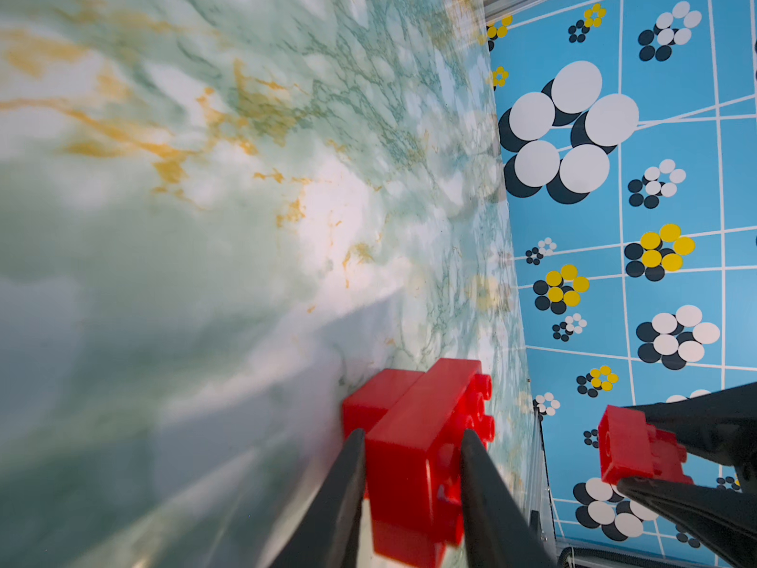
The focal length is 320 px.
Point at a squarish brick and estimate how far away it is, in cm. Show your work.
Pixel: (373, 403)
Endpoints: (343, 430), (399, 370)
Span in the image = sqrt((399 - 343)^2 + (430 - 370)^2) = 82 px
Real span: about 3.0 cm
Depth = focal length * real span / span in the image = 320 * 3.0 / 82 = 11.7 cm
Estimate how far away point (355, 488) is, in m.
0.077
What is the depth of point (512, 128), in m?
0.584
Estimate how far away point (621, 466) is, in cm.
17.4
